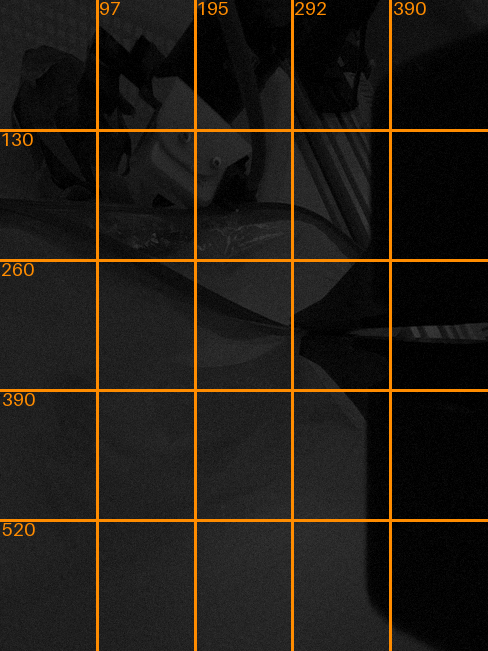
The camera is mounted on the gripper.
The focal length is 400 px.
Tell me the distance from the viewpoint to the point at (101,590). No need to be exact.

Approximately 30 centimetres

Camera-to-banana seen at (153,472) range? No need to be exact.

Approximately 32 centimetres

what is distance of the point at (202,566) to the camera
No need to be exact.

Approximately 32 centimetres

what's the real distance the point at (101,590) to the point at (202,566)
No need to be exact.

Approximately 8 centimetres

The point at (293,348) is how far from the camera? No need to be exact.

Approximately 13 centimetres

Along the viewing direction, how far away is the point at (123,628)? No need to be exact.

Approximately 29 centimetres

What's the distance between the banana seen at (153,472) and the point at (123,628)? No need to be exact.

Approximately 11 centimetres

